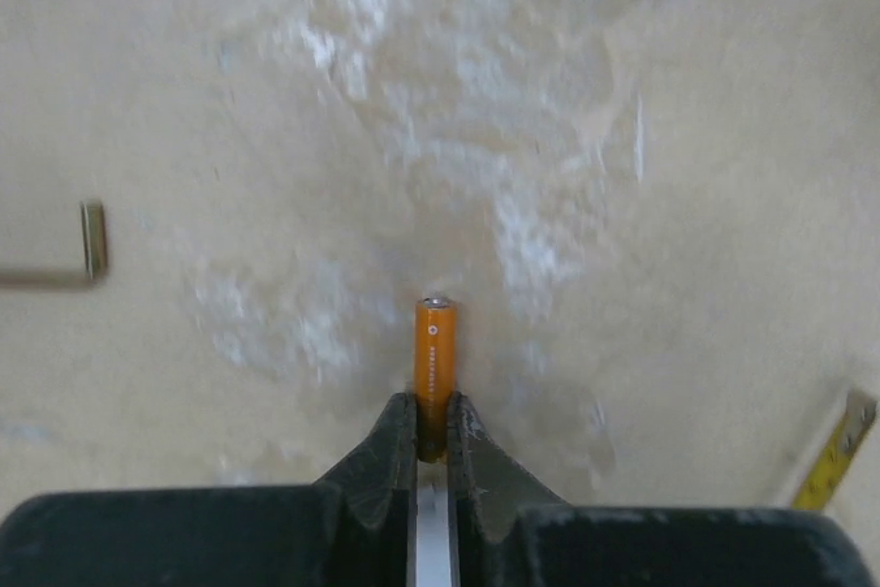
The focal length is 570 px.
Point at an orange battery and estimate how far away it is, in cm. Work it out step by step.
Position in the image: (434, 335)
Endpoints: (413, 378), (454, 379)
Size in the image = √((454 − 413)² + (379 − 378)²) = 41 px
True size ≈ 1.0 cm
Distance = focal length × true size / size in the image = 570 × 1.0 / 41 = 13.9 cm
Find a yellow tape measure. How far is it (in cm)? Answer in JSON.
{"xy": [852, 428], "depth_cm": 15.0}
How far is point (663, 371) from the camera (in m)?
0.152
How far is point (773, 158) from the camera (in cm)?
13.7
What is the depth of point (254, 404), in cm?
15.4
